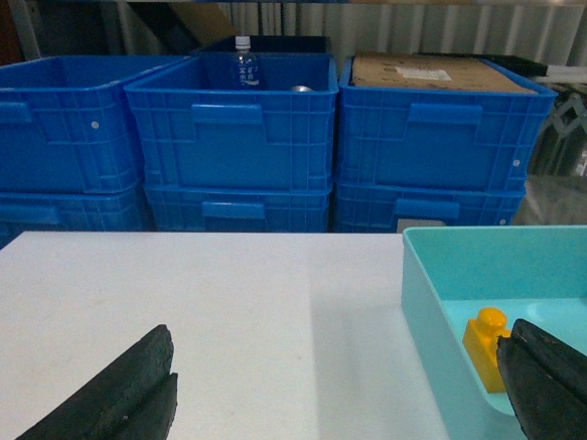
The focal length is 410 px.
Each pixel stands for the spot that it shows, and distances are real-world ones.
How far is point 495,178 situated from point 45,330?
2.186ft

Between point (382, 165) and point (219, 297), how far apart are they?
34.2 cm

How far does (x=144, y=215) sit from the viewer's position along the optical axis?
0.71 meters

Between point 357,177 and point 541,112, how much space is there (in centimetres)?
28.9

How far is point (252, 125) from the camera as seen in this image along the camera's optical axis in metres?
0.61

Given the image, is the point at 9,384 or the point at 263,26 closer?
the point at 9,384

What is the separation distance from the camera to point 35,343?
443 millimetres

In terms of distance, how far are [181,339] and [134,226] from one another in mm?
308

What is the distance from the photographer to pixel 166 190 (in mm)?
676

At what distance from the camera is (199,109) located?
595 mm

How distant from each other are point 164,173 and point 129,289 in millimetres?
215

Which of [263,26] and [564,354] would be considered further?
[263,26]

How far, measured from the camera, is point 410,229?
450 millimetres

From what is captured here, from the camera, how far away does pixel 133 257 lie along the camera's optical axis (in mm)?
592

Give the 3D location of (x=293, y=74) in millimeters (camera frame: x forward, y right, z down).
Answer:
(963, 1, -338)

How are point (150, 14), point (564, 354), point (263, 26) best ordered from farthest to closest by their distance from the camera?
point (263, 26)
point (150, 14)
point (564, 354)

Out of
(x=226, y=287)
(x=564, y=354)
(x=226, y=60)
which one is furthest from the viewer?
(x=226, y=60)

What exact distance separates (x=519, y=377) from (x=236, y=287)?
460 millimetres

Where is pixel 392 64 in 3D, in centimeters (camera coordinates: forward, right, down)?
(84.7, 20.3, -31.9)

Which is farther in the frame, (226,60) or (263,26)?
(263,26)

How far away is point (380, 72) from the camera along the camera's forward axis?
0.77 m

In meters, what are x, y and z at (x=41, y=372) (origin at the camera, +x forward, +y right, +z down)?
(0.407, -0.251, 0.153)

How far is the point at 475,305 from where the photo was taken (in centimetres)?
48.1
